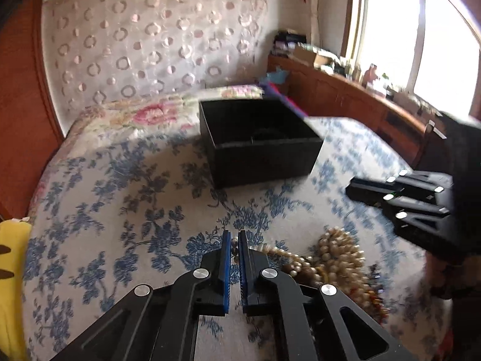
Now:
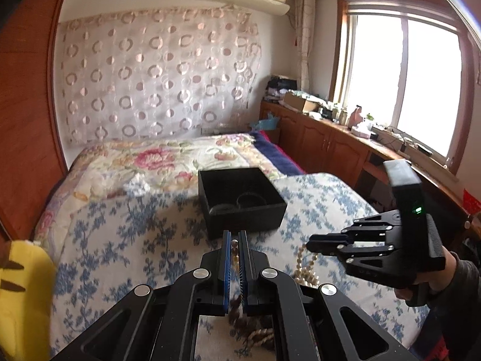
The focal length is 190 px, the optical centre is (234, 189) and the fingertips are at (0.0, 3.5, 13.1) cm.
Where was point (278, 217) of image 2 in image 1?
[309, 160]
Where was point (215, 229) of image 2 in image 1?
[224, 173]
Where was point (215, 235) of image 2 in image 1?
[223, 182]
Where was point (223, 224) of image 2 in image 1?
[236, 166]
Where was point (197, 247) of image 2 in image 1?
[197, 201]
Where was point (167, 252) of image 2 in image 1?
[154, 211]
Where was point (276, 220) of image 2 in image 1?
[307, 164]
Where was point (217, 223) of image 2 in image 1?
[228, 165]
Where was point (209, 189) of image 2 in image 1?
[214, 124]
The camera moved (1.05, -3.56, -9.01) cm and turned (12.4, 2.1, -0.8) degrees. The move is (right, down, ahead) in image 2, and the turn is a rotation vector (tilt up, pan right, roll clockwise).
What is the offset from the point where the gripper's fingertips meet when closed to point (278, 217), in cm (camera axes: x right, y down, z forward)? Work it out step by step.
Same point in image 1: (309, 160)
Lens distortion: too large to triangulate
Estimated depth ≈ 30.9 cm
Right of the camera ≈ 7.2 cm
Down from the camera ≈ 4.8 cm
From the fingertips = (right, down, depth) − fingertips = (7.2, 4.8, 30.9) − (0.0, 3.5, 13.1) = (7.2, 1.3, 17.8) cm
Between the fingers? no
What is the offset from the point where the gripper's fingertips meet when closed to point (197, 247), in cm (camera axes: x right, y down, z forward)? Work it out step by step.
Same point in image 1: (197, 201)
Lens distortion: small
With the camera's turn undone = (197, 201) rotated by (-12.4, -2.1, 0.8) degrees = (188, 243)
Parallax in x = 188 − 197 = -9 px, too small to triangulate
Estimated depth ≈ 27.9 cm
Right of the camera ≈ -5.7 cm
Down from the camera ≈ 9.0 cm
From the fingertips = (right, down, depth) − fingertips = (-5.7, 9.0, 27.9) − (0.0, 3.5, 13.1) = (-5.7, 5.5, 14.8) cm
Between the fingers? no
